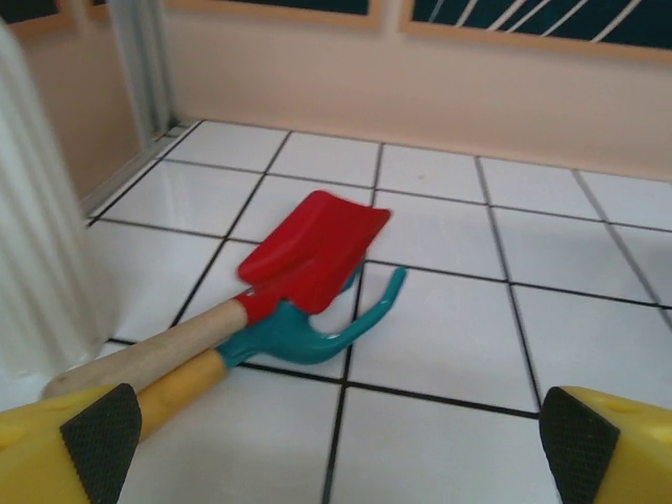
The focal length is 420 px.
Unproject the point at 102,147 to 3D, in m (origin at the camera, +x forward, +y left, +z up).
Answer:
(0.417, 0.234, 0.108)

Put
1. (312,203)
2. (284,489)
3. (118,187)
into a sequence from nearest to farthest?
(284,489) → (312,203) → (118,187)

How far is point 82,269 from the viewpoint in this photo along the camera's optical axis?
0.19 meters

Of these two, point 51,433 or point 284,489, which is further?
point 284,489

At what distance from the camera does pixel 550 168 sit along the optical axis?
424mm

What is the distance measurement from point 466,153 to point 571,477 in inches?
17.22

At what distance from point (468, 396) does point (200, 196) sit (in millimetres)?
249

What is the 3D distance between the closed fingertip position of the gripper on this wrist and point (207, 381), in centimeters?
12.1

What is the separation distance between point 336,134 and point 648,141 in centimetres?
33.5

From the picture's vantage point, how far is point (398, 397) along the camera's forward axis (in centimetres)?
20.8

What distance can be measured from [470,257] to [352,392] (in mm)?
145

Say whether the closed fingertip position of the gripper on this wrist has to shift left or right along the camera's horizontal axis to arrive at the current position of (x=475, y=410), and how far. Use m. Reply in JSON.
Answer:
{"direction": "right", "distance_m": 0.069}

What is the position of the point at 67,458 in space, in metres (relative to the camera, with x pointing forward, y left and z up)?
(0.072, 0.047, -0.036)

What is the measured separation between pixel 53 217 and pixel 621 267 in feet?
1.17

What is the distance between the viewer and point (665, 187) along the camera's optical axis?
411mm

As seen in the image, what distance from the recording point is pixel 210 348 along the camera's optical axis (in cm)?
20.0

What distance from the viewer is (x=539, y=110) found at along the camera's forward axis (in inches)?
17.14

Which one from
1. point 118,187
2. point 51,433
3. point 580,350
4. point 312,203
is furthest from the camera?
point 118,187

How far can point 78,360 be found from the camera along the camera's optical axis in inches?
8.02

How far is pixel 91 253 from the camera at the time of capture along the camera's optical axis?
0.650 ft

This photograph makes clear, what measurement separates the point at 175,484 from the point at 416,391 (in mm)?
117

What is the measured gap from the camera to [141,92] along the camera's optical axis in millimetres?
457

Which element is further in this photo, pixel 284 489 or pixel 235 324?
pixel 235 324

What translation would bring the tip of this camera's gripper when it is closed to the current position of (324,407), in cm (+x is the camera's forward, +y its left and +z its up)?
(10.6, 0.6, -4.0)

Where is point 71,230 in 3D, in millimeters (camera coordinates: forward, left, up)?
(179, 114, 10)

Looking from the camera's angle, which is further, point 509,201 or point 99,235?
point 509,201

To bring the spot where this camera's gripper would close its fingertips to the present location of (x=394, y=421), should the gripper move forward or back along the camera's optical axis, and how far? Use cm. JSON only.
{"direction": "forward", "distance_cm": 10.3}
